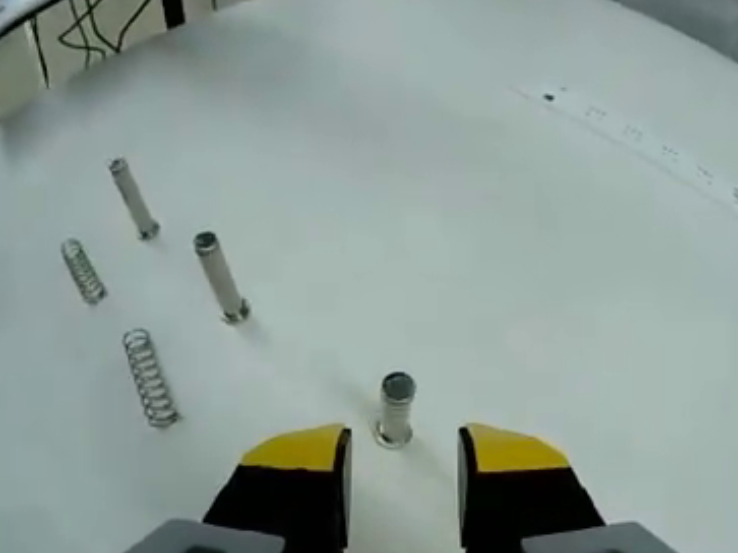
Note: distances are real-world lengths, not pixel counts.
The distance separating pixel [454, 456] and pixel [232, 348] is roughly 4.8 in.
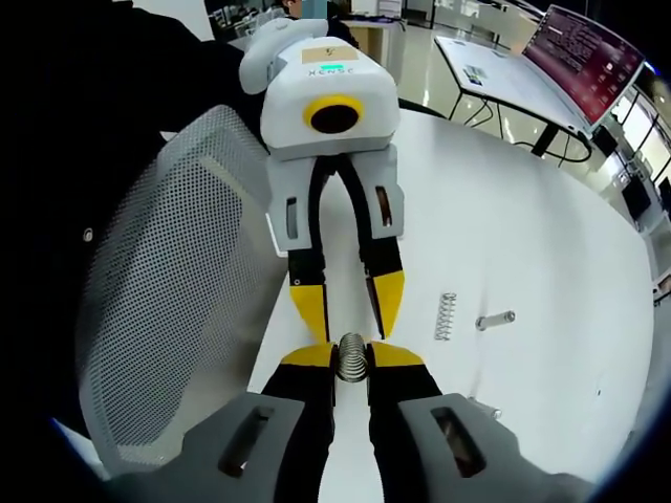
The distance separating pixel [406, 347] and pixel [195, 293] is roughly 8.7 in.
